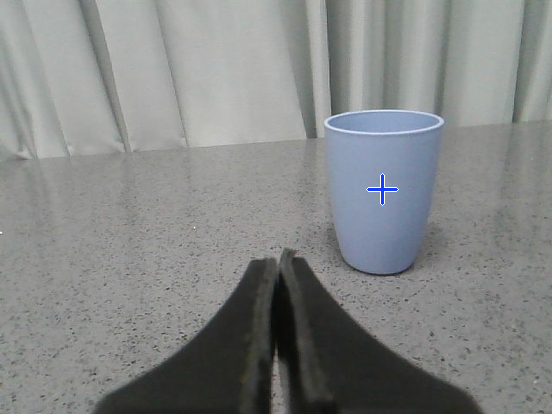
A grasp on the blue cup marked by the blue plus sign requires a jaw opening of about 2.6 inches.
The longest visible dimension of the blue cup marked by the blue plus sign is 4.8 inches.
